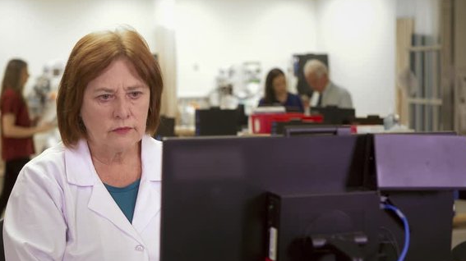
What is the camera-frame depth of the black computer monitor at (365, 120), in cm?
533.6
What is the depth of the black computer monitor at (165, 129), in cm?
621.1
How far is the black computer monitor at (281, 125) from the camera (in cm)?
505.1
